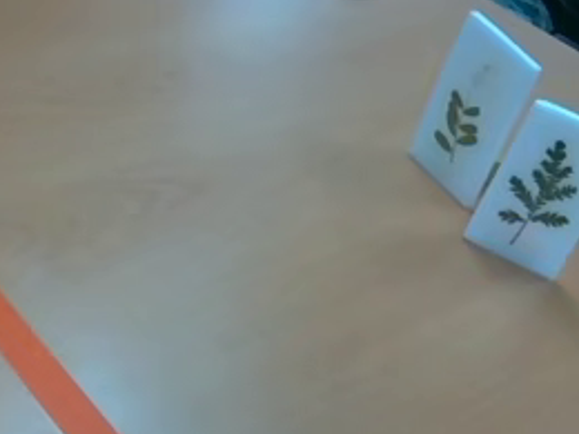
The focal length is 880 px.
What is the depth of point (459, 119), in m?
0.527
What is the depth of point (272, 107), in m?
0.568
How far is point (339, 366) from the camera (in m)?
0.417
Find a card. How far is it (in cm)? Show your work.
Pixel: (488, 81)
Endpoints: (437, 178), (508, 39)
Apparent size = √((508 - 437)² + (178 - 39)²) = 156 px
True size ≈ 9.1 cm
Distance from the camera = focal length · true size / apparent size = 880 · 9.1 / 156 = 51.3 cm
